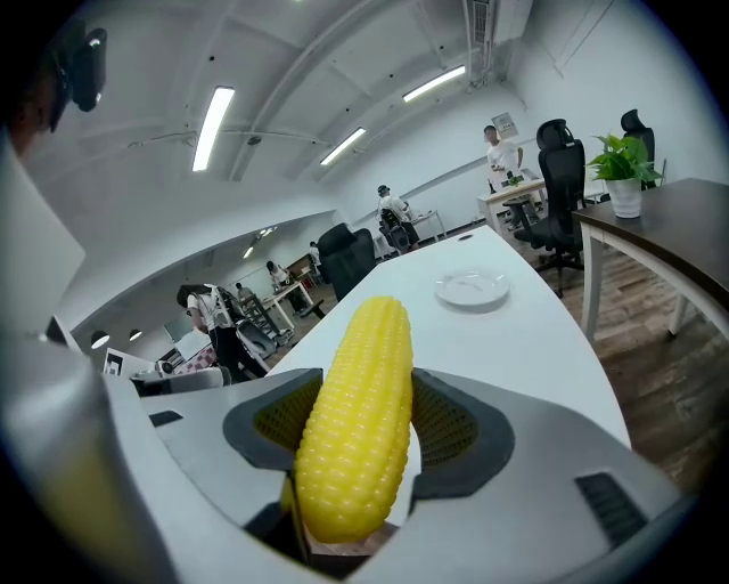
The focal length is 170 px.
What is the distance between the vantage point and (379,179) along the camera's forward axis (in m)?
4.428

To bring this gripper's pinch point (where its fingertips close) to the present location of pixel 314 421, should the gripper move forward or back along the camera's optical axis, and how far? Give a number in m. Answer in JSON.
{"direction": "back", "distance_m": 0.038}

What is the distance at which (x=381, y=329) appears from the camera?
10.4cm

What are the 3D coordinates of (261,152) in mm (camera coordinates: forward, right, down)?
(2745, -2178, -2763)

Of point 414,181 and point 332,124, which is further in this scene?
point 414,181

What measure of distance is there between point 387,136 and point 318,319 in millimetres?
4862

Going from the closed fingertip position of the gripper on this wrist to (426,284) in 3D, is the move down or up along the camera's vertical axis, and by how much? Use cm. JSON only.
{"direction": "up", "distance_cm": 5.4}

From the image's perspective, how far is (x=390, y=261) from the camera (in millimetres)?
940

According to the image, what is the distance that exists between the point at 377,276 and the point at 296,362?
0.499 metres

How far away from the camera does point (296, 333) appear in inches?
121.42

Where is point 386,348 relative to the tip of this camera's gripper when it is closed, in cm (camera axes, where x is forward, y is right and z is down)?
(-1.1, 1.9, -1.7)

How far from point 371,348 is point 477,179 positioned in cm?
490.9

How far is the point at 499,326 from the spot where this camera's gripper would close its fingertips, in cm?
22.0

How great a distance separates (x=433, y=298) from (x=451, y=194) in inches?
181.08

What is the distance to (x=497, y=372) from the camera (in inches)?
6.08

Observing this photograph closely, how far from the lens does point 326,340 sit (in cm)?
44.3

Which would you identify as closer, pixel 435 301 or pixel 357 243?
pixel 435 301

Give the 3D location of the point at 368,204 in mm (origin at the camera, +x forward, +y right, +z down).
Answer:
(4955, 72, -2431)

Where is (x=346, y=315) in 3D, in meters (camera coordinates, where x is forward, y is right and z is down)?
(0.537, -0.061, 0.095)

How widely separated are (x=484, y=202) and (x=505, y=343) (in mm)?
2007

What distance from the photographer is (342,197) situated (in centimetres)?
524.0

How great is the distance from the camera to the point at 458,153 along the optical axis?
10.554 feet

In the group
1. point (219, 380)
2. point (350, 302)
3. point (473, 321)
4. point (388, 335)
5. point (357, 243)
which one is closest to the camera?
point (388, 335)

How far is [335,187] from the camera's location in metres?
5.164

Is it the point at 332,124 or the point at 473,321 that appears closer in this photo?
the point at 473,321

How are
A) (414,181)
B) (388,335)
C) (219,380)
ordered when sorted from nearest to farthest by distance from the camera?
(388,335)
(219,380)
(414,181)

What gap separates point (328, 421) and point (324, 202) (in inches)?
229.42
